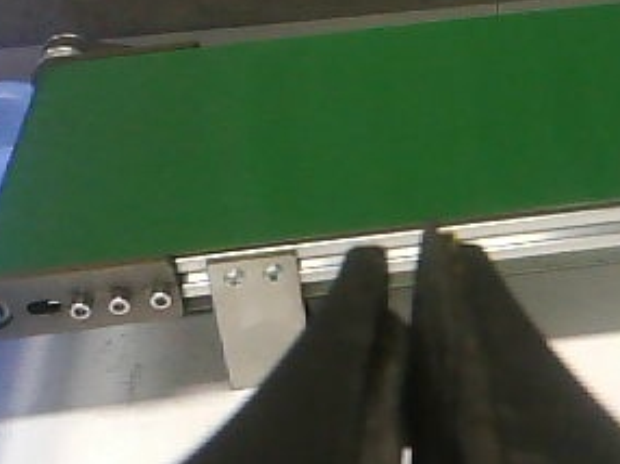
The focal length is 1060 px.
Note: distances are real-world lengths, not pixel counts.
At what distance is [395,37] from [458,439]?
428mm

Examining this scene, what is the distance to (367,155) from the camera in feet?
1.437

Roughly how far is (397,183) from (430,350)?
315mm

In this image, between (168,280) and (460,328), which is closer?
(460,328)

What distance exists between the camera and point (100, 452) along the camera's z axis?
1.416ft

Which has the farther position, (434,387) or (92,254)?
(92,254)

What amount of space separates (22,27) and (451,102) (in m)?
0.241

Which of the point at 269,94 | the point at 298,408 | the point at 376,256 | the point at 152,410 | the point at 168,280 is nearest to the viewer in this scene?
the point at 298,408

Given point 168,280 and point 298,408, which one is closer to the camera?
point 298,408

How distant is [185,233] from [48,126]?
106 millimetres

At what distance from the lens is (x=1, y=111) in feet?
1.911

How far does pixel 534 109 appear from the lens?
1.462ft

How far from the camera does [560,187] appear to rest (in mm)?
407

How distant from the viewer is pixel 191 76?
49.8 cm

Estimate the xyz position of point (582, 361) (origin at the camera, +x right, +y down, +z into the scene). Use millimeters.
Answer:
(110, 52, 434)

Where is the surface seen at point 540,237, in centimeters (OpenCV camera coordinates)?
(8.8, 0.3, 40.6)

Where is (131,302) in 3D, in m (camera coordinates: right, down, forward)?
(-0.065, 0.025, 0.407)

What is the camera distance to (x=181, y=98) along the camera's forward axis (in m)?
0.485

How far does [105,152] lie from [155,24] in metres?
0.126

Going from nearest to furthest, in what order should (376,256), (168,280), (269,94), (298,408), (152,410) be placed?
(298,408)
(376,256)
(168,280)
(152,410)
(269,94)

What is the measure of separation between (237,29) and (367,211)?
19.3 cm

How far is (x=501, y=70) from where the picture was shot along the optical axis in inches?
18.52

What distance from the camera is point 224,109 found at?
476 millimetres
